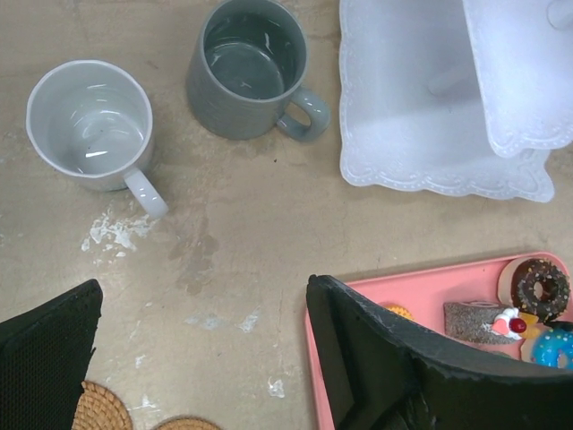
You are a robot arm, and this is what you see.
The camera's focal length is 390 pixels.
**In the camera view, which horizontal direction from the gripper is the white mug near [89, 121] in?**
left

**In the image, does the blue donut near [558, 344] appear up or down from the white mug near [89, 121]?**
down

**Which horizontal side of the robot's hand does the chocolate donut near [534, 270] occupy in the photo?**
right

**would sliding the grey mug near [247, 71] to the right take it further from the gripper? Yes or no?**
yes

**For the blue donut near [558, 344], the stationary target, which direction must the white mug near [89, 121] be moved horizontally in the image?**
right

